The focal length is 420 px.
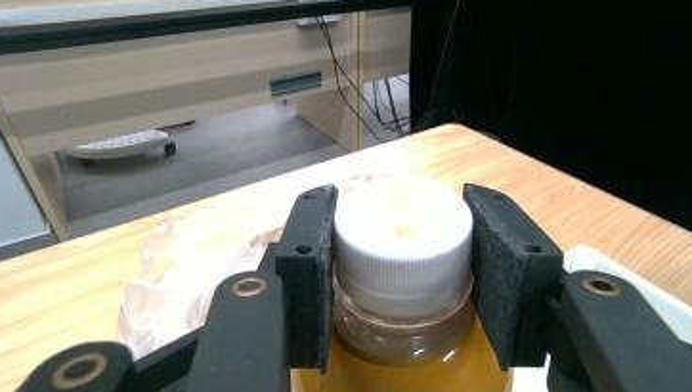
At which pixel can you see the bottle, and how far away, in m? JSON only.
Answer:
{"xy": [400, 371], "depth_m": 0.077}

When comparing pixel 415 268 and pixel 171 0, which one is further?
pixel 171 0

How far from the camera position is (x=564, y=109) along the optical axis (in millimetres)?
1394

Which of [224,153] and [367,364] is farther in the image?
[224,153]

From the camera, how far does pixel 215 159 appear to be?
1881 millimetres

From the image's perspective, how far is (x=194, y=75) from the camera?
138.9 cm

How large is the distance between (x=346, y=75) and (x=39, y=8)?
101.2cm

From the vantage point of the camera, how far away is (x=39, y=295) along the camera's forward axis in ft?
1.313

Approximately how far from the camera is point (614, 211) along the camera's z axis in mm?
505

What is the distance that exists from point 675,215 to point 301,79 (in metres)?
1.323

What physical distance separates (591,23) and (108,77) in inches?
58.08

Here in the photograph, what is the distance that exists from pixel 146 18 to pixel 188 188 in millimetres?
804

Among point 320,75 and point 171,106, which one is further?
point 320,75

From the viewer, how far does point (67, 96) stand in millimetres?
1230

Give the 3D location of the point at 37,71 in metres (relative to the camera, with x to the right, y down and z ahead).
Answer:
(-0.856, -0.345, 1.164)

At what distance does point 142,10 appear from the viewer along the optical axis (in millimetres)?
1175

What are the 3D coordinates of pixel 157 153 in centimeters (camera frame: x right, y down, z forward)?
(-86.6, -19.4, 192.8)

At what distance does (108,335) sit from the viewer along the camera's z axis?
1.180ft
